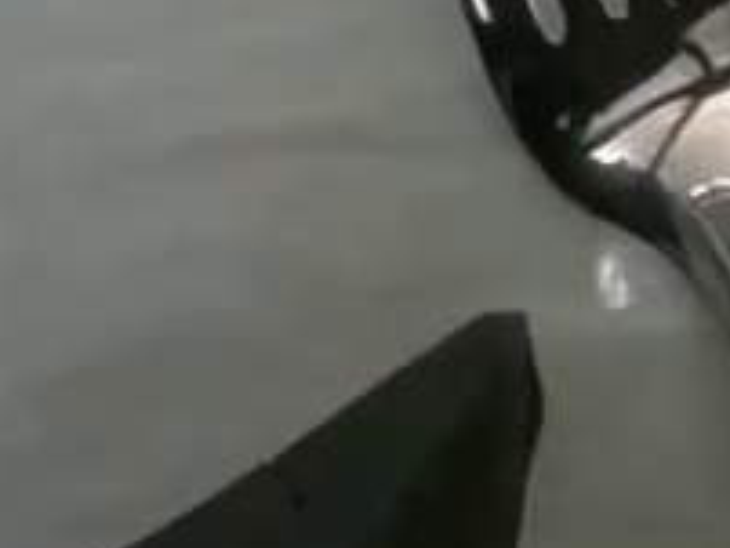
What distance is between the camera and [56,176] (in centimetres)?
10.0

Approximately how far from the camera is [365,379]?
0.318 feet

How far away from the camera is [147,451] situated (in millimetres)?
99

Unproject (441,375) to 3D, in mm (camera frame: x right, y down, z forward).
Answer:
(6, 8, 90)

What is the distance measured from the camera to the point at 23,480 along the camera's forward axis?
101 mm

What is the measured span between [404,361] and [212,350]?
15 mm

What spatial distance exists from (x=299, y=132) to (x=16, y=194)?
22 millimetres

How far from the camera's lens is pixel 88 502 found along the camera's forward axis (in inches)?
3.92

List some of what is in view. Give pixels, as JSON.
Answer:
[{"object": "fork", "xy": [630, 41]}]

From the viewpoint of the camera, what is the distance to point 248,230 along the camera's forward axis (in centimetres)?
9.7

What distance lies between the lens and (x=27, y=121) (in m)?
0.10

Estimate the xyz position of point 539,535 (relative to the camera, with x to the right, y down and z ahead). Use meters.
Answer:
(0.015, 0.021, 0.098)

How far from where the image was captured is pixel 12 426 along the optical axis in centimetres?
10.0
